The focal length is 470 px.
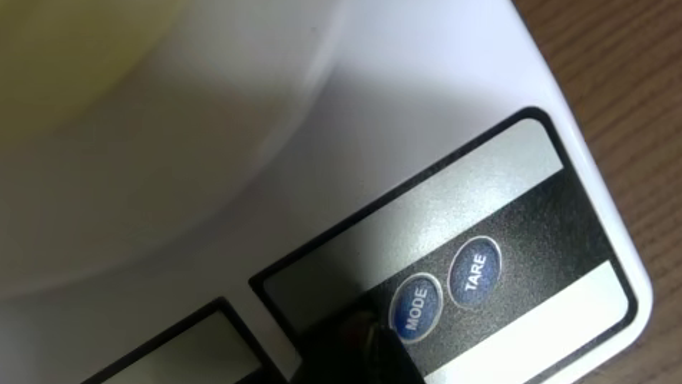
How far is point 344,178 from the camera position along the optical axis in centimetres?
8.9

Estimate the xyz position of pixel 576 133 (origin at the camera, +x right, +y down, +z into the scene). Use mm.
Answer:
(48, -12, 93)

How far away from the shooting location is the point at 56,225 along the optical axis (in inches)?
3.00

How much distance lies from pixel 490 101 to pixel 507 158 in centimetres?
1.2

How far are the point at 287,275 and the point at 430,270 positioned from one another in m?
0.029

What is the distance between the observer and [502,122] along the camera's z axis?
0.299 feet

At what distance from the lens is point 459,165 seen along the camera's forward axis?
0.091 metres

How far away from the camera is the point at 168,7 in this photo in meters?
0.069

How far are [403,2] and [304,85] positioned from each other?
0.026m

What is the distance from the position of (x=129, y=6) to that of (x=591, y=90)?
0.103m

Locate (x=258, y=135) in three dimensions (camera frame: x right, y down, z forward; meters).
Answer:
(-0.014, -0.009, 0.079)

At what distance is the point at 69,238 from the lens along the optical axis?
0.077 meters

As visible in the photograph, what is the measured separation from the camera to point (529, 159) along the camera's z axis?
0.092 metres

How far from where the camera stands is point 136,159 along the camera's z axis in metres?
0.076

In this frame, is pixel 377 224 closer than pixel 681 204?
Yes

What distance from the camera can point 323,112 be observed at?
8.7 centimetres

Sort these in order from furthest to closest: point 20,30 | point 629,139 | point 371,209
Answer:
point 629,139, point 371,209, point 20,30

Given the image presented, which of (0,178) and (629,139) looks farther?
(629,139)

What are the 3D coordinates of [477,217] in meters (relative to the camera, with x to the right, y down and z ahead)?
(0.028, 0.005, 0.093)

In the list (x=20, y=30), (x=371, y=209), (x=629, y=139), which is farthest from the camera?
(x=629, y=139)

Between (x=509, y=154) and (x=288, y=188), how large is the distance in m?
0.044

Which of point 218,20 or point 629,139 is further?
point 629,139

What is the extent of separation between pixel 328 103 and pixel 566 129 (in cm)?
4.8
